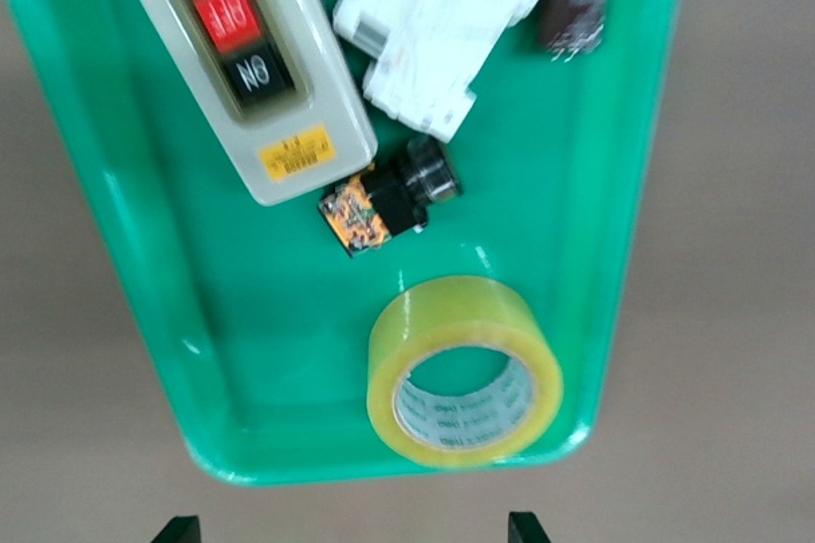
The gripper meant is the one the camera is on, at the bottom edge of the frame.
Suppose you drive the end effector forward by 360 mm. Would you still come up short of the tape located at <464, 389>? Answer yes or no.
no
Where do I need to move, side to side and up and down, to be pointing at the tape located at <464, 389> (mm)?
right by 60 mm, up by 3 mm
